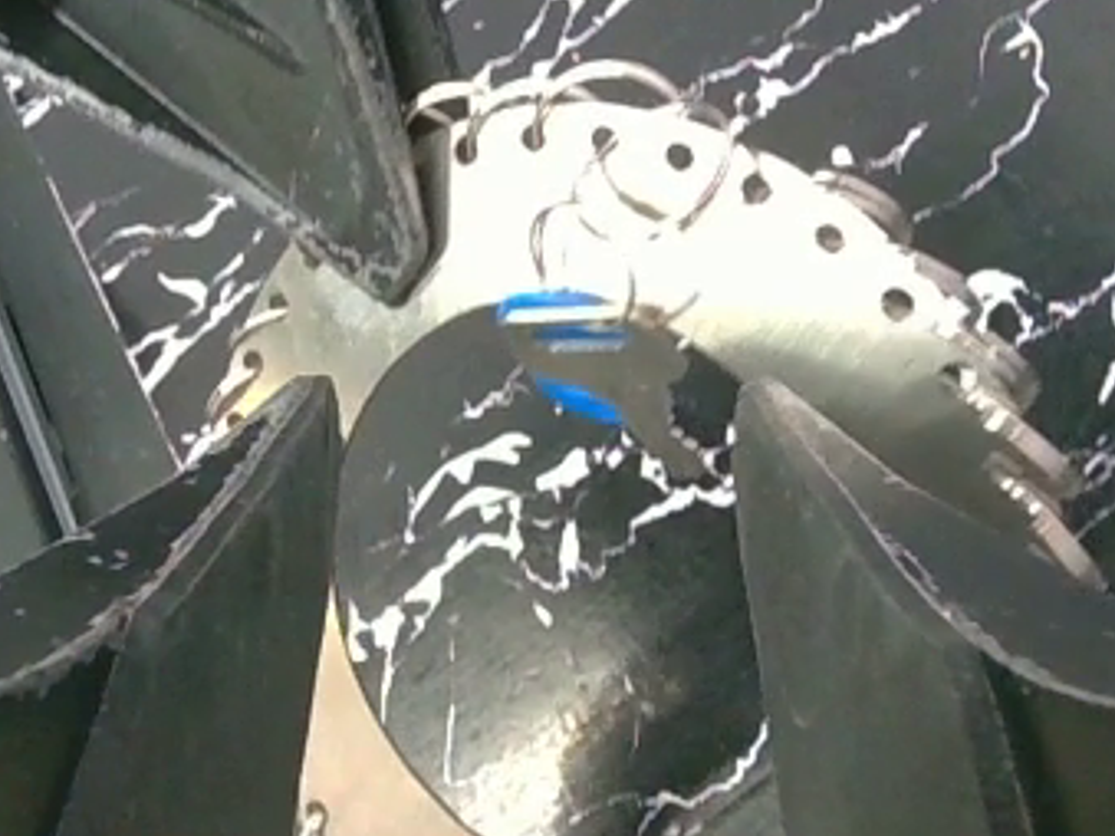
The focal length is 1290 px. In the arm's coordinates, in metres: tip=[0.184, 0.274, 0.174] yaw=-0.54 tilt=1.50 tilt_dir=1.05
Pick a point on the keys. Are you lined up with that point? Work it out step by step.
Keys: pixel (899, 301)
Going straight down, the gripper lands at: (787, 752)
Gap right in the picture ≈ 0.042 m
Gap up in the picture ≈ 0.015 m
Picture right, in the arm's axes = (cos(yaw), sin(yaw)) = (cos(-0.54), sin(-0.54)) = (0.858, -0.514)
Picture up, in the arm's axes = (-sin(yaw), cos(yaw)) = (0.514, 0.858)
Move = gap right · picture right + gap up · picture up = 0.042 · (0.858, -0.514) + 0.015 · (0.514, 0.858) = (0.044, -0.009) m
New position = tip + move = (0.184, 0.274) + (0.044, -0.009) = (0.228, 0.265) m
Distance to move = √(0.044² + (-0.009)²) = 0.045 m
Lined up (within 0.02 m)? 0.045 ≥ 0.02, so no
